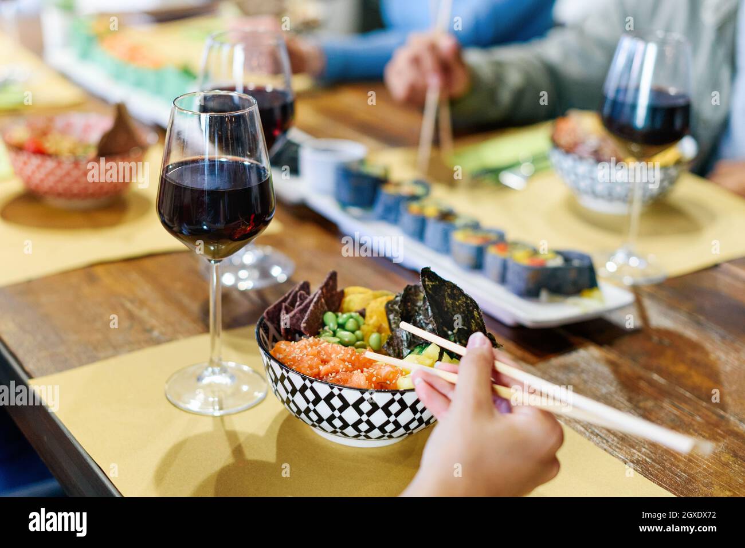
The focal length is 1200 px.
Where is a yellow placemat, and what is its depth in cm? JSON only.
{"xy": [255, 438], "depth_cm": 80.6}
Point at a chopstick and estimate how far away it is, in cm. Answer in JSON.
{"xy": [583, 402], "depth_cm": 66.5}
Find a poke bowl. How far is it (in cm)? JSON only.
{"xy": [345, 367], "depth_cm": 76.8}
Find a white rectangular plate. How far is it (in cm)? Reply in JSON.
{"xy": [459, 275], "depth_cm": 103.2}
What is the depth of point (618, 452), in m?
0.816
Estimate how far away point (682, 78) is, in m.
1.064
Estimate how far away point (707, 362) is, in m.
0.935
